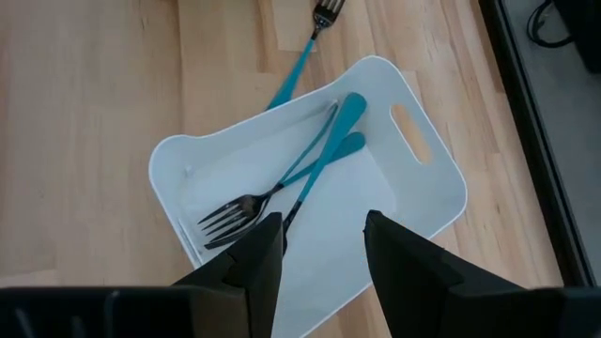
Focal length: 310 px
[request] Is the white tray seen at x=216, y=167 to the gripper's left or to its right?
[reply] left
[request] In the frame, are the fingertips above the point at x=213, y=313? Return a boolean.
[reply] true
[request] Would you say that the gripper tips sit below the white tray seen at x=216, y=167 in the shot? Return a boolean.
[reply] true
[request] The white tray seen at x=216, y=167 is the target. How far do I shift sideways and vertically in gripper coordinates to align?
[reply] left by 8.0cm / down by 3.2cm
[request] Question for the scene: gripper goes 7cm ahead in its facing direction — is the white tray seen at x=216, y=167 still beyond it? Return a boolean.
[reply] true
